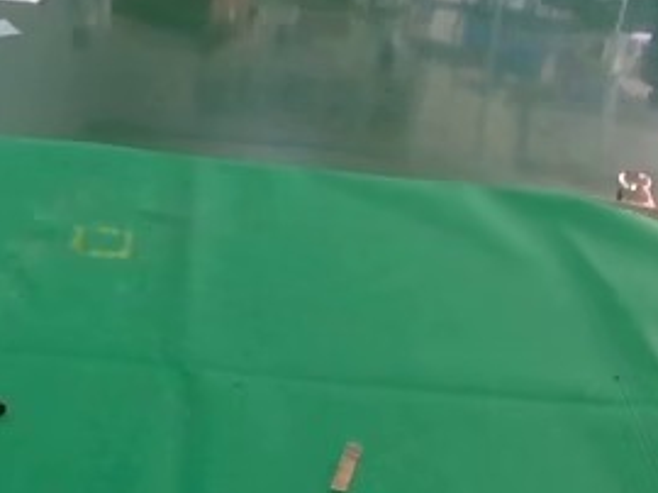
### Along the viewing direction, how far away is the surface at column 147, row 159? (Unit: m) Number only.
0.72

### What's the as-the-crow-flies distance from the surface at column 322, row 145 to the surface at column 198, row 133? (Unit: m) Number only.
0.36

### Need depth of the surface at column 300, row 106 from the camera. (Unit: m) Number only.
2.98

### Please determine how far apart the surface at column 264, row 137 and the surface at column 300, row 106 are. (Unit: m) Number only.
0.29

